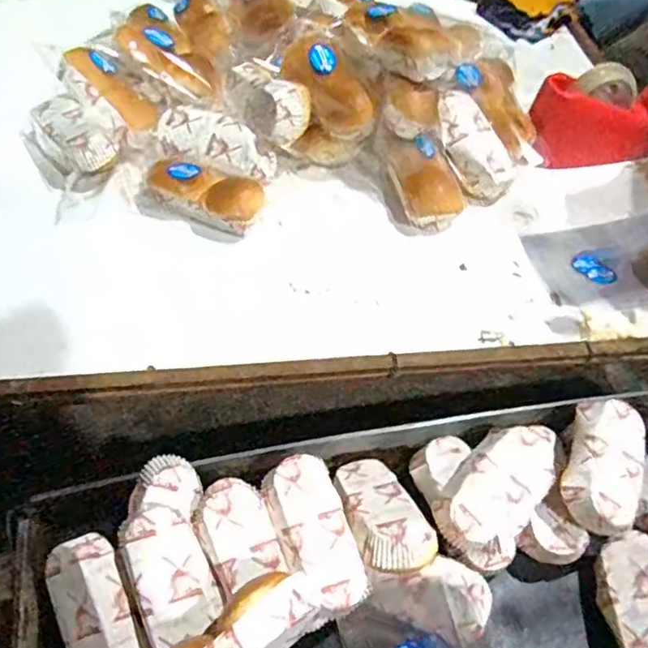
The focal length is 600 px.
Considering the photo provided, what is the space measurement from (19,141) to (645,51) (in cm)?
113.3

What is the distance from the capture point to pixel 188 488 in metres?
0.56

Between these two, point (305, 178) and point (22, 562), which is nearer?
point (22, 562)

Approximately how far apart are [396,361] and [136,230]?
344mm

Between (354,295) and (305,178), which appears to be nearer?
(354,295)

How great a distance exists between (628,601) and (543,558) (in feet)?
0.27

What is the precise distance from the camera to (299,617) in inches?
17.14

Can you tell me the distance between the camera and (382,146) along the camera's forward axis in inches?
28.82

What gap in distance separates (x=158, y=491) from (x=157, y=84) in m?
0.54

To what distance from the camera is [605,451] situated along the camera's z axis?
0.57 metres

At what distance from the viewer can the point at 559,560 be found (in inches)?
22.75

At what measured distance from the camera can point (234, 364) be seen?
2.005ft

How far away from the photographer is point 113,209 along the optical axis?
73.4cm

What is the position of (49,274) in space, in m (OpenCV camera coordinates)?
(-0.296, -0.053, 0.661)

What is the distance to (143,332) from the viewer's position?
628mm

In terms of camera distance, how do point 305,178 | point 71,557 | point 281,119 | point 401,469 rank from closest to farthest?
point 71,557 < point 401,469 < point 281,119 < point 305,178

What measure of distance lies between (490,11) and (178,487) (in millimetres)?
1020

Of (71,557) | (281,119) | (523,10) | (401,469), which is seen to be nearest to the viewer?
(71,557)

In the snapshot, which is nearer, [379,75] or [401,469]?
[401,469]

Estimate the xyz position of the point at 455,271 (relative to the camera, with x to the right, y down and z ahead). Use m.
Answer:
(0.154, -0.061, 0.704)

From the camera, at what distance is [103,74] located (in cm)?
77.1

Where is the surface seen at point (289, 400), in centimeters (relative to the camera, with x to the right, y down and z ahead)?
(-5.1, 11.3, 88.6)

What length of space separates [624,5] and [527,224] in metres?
0.70
